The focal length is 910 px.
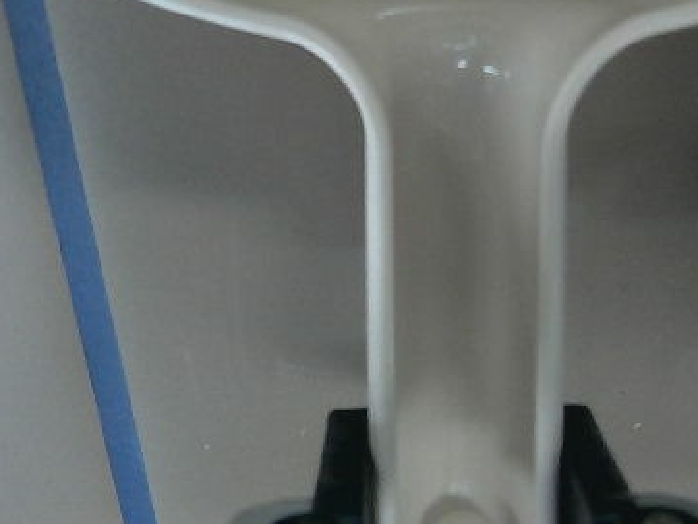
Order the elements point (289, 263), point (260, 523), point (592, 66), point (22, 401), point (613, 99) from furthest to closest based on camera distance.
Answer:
point (22, 401) → point (289, 263) → point (613, 99) → point (592, 66) → point (260, 523)

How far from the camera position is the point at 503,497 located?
0.154m

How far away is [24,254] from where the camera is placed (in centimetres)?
23.6

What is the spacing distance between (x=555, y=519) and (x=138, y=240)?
0.426 ft

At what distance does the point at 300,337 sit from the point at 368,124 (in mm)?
103

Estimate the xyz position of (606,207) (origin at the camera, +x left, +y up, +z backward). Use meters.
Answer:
(-0.062, 0.013, -0.214)

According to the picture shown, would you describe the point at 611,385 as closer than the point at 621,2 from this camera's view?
No

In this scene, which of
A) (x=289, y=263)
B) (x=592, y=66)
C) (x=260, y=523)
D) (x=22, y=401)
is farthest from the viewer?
(x=22, y=401)

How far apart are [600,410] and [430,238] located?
10.7 centimetres

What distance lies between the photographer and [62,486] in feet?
0.871

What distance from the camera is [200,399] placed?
24.8cm

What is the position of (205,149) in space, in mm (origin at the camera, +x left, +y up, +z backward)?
(34, 27, -219)

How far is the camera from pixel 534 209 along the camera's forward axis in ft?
0.477

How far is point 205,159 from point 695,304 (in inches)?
4.94

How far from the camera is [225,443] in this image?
253mm

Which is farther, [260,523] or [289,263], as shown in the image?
[289,263]

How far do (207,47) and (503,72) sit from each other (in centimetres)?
8.6

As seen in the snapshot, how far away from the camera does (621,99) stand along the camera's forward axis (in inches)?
7.99

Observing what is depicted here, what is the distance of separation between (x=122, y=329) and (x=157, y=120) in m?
0.059

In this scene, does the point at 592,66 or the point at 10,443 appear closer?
the point at 592,66

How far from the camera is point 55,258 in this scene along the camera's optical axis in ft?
0.773

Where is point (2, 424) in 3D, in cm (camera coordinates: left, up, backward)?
(9.6, -4.5, -25.9)

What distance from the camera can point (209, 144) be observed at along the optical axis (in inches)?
8.60
